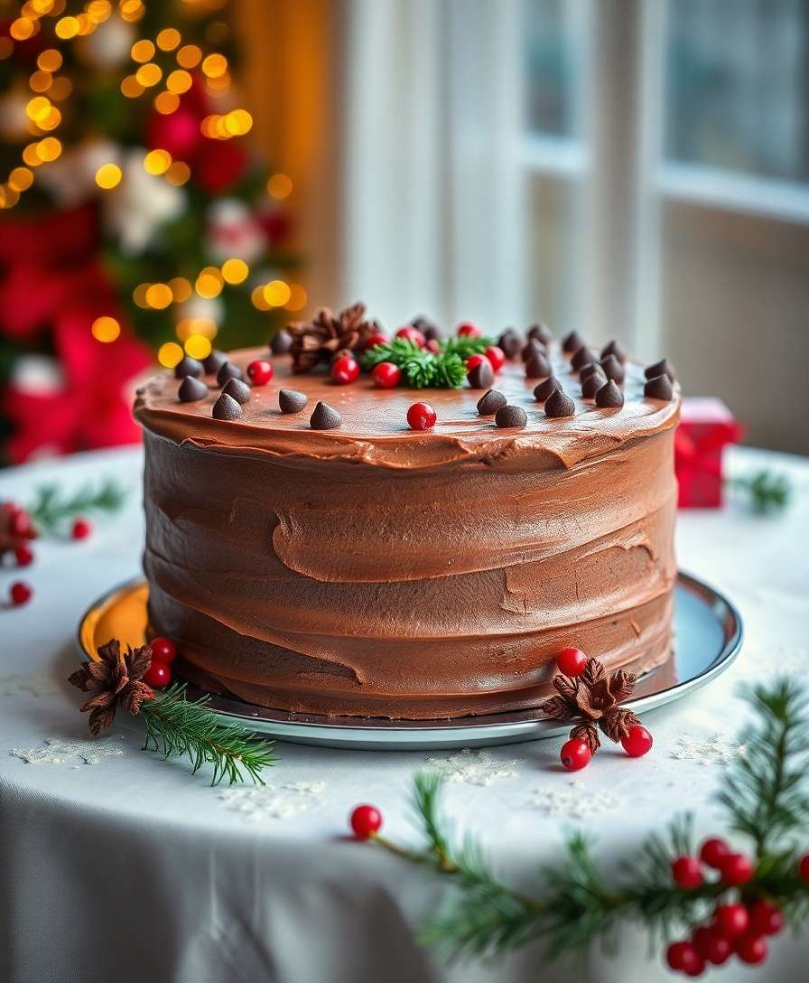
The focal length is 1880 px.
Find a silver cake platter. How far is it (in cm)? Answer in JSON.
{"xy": [378, 734], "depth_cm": 73.0}
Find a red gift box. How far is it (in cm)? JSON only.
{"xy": [702, 450], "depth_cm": 105.7}
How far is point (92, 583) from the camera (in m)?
0.956
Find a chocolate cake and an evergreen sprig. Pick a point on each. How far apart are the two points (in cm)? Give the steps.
Chocolate cake: at (411, 529), depth ~ 74.1 cm
Evergreen sprig: at (203, 737), depth ~ 72.5 cm
Difference across the image ~ 11.3 cm
Depth difference = 74.1 - 72.5 = 1.6 cm
Total distance = sqrt(difference across the image**2 + depth difference**2) = sqrt(11.3**2 + 1.6**2) = 11.4 cm
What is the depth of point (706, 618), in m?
0.873
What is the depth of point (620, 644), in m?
0.792
